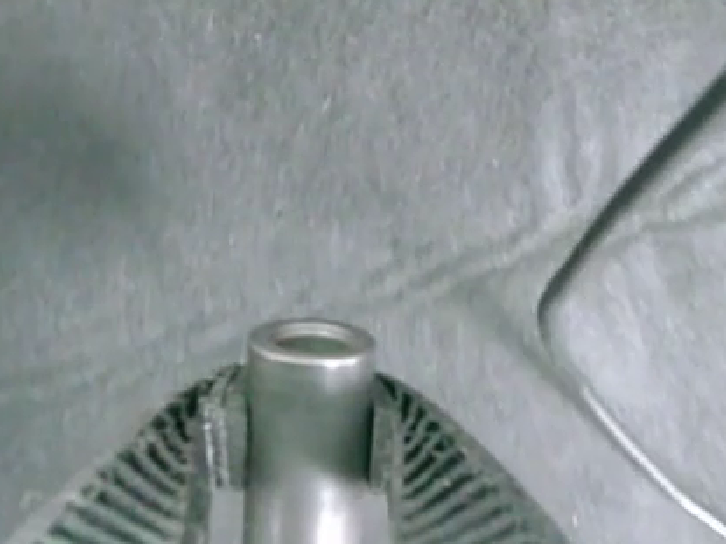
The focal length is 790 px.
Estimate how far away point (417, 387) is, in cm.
20.9
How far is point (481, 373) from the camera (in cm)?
20.7
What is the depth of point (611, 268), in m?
0.197
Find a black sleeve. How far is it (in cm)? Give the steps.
Location: (312, 462)
Edges: (250, 453), (370, 454)
Apparent span = √((370 - 250)² + (454 - 453)²) = 120 px
Physical span ≈ 1.9 cm
Depth = focal length × physical span / apparent span = 790 × 1.9 / 120 = 12.5 cm
